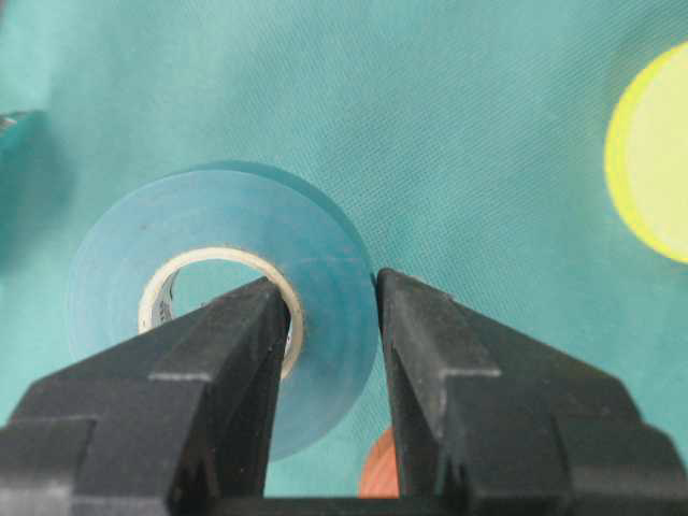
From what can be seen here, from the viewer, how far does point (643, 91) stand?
0.204 metres

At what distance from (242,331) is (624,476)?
0.060m

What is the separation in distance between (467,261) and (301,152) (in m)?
0.064

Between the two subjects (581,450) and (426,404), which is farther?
(426,404)

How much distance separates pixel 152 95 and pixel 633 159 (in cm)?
14.9

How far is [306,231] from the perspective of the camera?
5.61 inches

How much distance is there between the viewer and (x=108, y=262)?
5.66 inches

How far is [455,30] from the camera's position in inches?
8.48

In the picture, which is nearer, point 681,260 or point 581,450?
point 581,450

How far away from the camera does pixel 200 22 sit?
0.716ft

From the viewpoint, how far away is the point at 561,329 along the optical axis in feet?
0.750

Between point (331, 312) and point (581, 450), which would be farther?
point (331, 312)

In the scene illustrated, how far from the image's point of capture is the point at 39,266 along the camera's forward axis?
0.756 feet

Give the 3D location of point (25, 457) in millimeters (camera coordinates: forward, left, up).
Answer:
(78, 35, -21)

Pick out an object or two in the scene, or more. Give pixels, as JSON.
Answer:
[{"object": "teal tape", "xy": [204, 269]}]

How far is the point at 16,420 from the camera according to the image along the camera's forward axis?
8.0cm

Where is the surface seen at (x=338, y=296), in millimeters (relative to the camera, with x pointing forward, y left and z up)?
(147, 0, -6)

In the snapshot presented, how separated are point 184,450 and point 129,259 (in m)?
0.073
